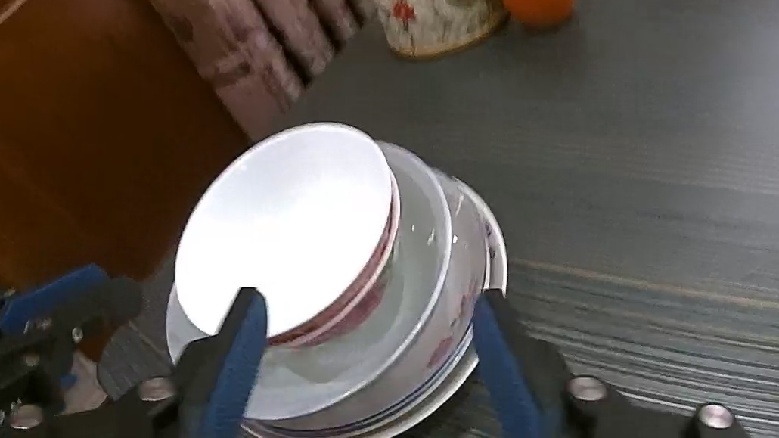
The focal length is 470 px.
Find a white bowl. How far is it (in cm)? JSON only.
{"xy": [291, 223], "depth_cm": 22.6}
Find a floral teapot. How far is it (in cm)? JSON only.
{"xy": [438, 4], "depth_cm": 40.8}
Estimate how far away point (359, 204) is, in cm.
20.0
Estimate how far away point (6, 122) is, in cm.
66.5
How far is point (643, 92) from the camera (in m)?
0.298
